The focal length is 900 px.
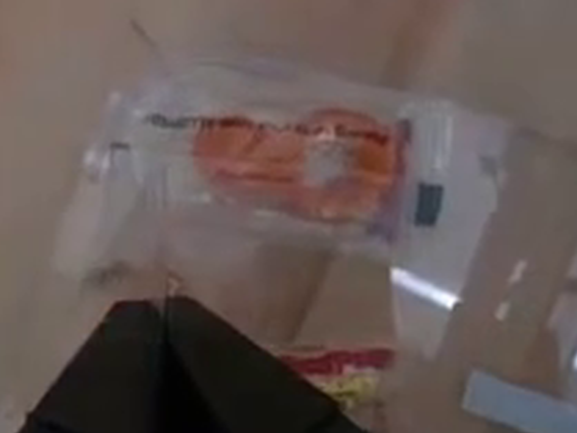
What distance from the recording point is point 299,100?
21.9 centimetres

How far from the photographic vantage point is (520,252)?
21.6 cm

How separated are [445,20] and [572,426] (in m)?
0.094

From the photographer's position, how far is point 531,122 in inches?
8.64

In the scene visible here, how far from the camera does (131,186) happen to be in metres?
0.215

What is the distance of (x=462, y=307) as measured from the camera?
21.5cm

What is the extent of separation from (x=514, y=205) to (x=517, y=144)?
0.014 meters

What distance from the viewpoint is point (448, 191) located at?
21.7cm

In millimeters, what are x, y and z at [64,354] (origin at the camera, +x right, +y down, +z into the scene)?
(-55, 35, 218)

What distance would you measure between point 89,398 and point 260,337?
0.455 ft

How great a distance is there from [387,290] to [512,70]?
0.058 meters

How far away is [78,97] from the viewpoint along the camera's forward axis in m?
0.222

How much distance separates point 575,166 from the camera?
0.218m

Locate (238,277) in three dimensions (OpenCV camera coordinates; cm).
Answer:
(-1.2, 1.4, 21.2)

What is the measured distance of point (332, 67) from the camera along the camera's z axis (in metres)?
0.222

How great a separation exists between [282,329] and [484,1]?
89mm

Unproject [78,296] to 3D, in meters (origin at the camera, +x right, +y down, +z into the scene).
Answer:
(-0.052, 0.020, 0.218)

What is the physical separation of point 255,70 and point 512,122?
0.059m
